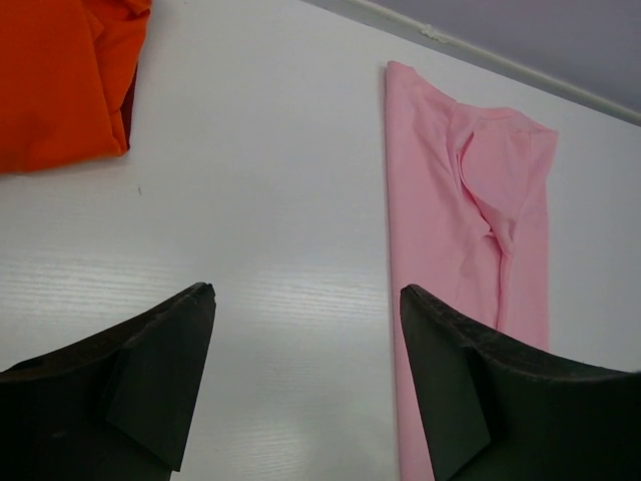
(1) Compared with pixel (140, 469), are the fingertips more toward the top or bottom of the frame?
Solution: top
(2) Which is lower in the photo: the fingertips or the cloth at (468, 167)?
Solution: the fingertips
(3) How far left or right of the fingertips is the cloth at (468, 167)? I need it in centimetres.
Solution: right by 18.5 centimetres
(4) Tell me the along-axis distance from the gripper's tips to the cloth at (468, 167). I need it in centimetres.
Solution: approx. 29.5 centimetres
